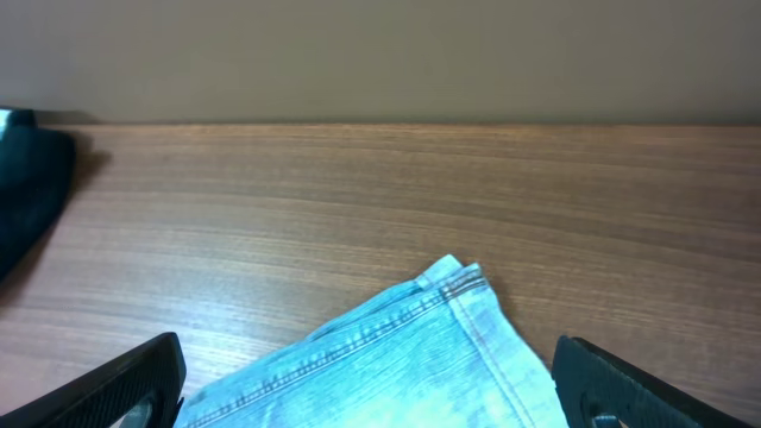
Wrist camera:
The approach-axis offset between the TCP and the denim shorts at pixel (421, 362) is 138 mm.
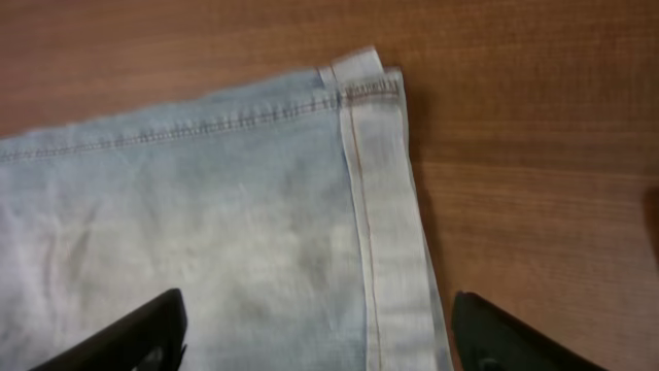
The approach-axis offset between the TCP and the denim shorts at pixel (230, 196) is 127 mm.
